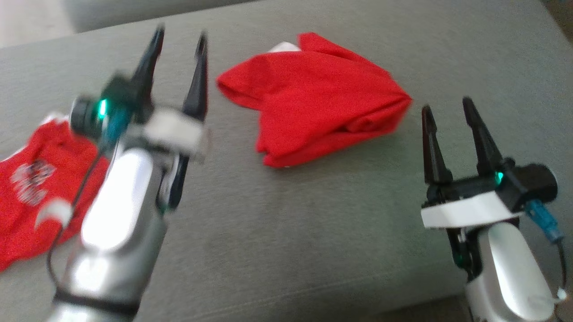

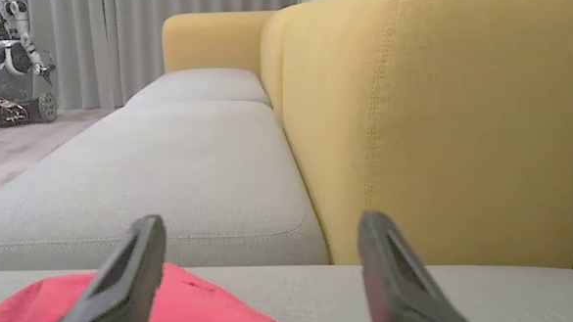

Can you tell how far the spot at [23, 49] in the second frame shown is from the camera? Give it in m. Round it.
3.1
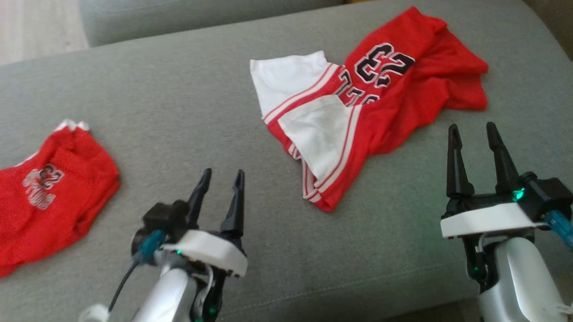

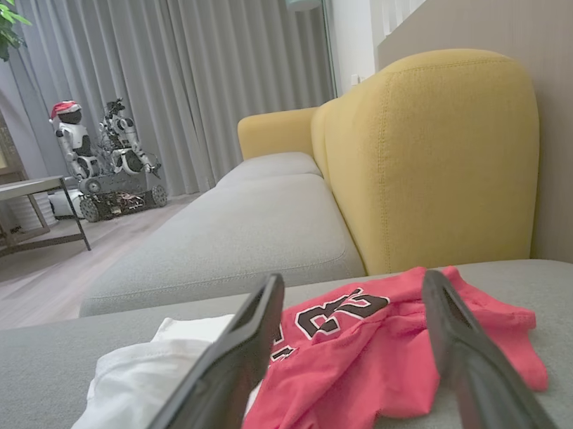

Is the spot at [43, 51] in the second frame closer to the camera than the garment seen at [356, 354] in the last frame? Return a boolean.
False
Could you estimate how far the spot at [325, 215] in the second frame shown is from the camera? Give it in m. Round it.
0.7
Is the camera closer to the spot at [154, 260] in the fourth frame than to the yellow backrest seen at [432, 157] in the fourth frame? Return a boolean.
False
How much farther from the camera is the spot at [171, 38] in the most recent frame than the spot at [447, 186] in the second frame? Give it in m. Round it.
3.0
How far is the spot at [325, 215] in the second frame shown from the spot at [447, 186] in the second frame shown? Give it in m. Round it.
0.2
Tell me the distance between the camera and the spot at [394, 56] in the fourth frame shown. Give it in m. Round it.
1.5
